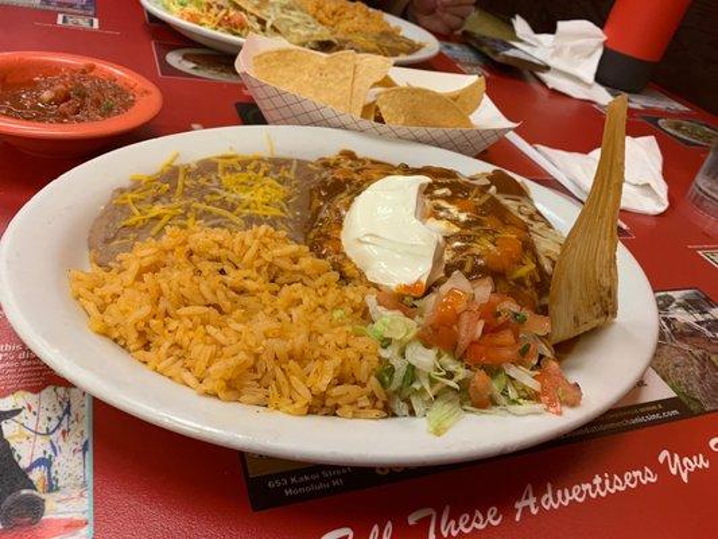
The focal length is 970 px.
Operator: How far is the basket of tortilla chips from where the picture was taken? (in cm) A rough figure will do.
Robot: 65 cm
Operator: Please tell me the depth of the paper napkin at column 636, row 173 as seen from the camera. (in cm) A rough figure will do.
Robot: 70 cm
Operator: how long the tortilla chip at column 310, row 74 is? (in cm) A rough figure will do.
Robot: 6 cm
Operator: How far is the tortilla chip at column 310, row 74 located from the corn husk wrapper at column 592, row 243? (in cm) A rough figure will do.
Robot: 23 cm
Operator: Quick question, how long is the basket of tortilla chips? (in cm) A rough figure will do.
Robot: 18 cm
